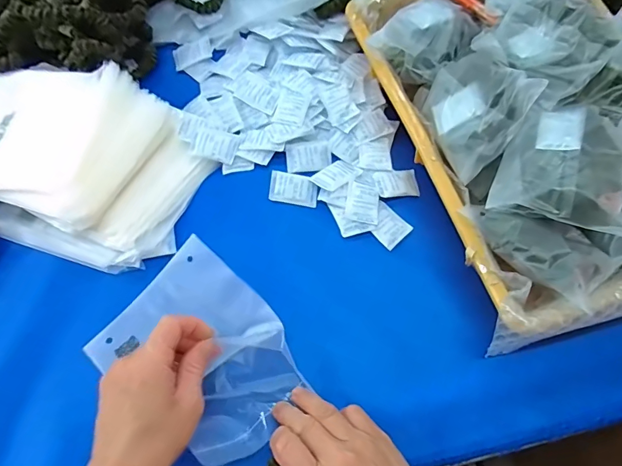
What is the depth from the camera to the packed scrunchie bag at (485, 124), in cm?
36.3
